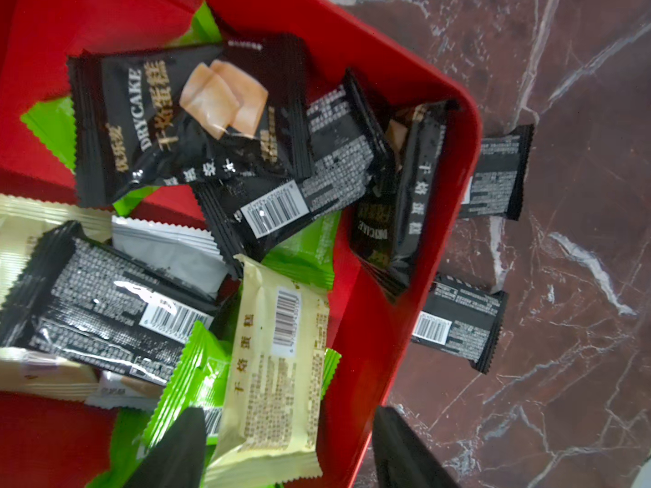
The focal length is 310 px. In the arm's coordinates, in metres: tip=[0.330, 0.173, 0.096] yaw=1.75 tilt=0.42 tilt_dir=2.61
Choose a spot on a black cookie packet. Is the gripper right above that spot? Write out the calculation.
Black cookie packet: at (457, 326)
Where the gripper would land: (270, 374)
Gap right in the image ≈ 0.131 m
Gap up in the image ≈ -0.011 m, after correcting for the viewing angle (in raw pixels, the point is above the landing spot)
Image right, in the arm's axes = (cos(yaw), sin(yaw)) = (cos(1.75), sin(1.75)) = (-0.178, 0.984)
Image up, in the arm's axes = (-sin(yaw), cos(yaw)) = (-0.984, -0.178)
Move = gap right · image right + gap up · image up = 0.131 · (-0.178, 0.984) + (-0.011) · (-0.984, -0.178) = (-0.012, 0.131) m
Goal = tip + move = (0.330, 0.173) + (-0.012, 0.131) = (0.318, 0.304) m
Distance to move = √((-0.012)² + 0.131²) = 0.132 m
Lined up (within 0.02 m)? 0.132 ≥ 0.02, so no
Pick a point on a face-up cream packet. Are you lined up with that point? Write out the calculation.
Face-up cream packet: at (266, 446)
Where the gripper would land: (270, 374)
Gap right in the image ≈ -0.002 m
Gap up in the image ≈ -0.025 m
Image right, in the arm's axes = (cos(yaw), sin(yaw)) = (cos(1.75), sin(1.75)) = (-0.178, 0.984)
Image up, in the arm's axes = (-sin(yaw), cos(yaw)) = (-0.984, -0.178)
Move = gap right · image right + gap up · image up = -0.002 · (-0.178, 0.984) + (-0.025) · (-0.984, -0.178) = (0.025, 0.002) m
Goal = tip + move = (0.330, 0.173) + (0.025, 0.002) = (0.355, 0.175) m
Distance to move = √(0.025² + 0.002²) = 0.025 m
Lined up (within 0.02 m)? 0.025 ≥ 0.02, so no
